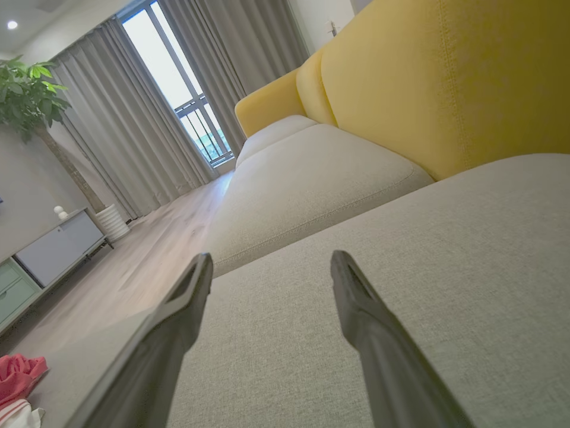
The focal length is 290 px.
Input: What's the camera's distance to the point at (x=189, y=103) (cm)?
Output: I'd say 361.5 cm.
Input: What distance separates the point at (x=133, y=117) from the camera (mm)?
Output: About 3478 mm from the camera.
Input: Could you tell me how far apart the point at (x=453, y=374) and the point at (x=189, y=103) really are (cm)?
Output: ~393.9 cm
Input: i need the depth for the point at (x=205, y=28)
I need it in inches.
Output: Maybe 126.7 in.
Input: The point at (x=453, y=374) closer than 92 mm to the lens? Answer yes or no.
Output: no
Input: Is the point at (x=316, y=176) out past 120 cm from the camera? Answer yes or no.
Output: no
